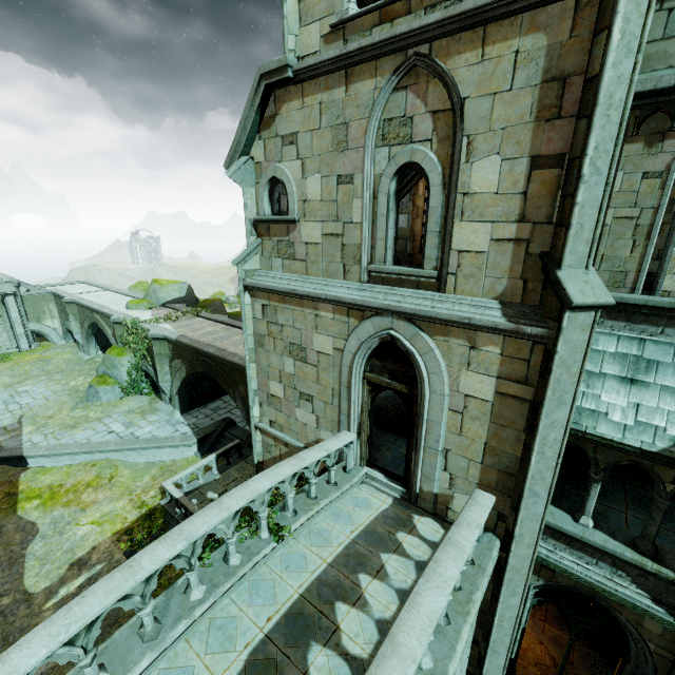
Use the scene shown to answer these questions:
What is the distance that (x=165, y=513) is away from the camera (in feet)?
46.8

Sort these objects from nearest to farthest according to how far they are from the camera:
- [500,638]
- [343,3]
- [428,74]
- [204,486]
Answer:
1. [428,74]
2. [343,3]
3. [500,638]
4. [204,486]

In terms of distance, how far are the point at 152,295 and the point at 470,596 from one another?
26.6m

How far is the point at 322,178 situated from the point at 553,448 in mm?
6843

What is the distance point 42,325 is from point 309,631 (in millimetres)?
36649

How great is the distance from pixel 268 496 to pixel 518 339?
5.10m

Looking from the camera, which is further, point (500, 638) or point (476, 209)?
point (500, 638)

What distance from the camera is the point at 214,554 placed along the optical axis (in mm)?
5750

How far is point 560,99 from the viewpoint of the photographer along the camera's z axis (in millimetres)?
4656

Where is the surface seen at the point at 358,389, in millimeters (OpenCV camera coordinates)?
(482, 1224, 7910)

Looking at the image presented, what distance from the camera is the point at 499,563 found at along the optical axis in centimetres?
677

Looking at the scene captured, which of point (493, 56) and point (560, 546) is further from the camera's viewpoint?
point (560, 546)

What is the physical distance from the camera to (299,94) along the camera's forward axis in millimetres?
7156

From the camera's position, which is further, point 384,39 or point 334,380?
point 334,380

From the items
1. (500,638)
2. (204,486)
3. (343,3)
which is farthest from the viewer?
(204,486)

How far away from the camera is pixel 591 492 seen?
6.88m

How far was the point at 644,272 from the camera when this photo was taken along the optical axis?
6387mm

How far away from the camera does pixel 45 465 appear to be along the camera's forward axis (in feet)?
55.6

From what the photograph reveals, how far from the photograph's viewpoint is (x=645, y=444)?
587cm

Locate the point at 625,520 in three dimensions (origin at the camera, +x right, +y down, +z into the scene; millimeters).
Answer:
(7151, 4537, 8367)

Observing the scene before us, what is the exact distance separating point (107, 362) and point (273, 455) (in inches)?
664

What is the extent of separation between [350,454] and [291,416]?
2.33 metres

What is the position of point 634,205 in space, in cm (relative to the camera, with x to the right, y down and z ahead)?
(552, -246, 628)
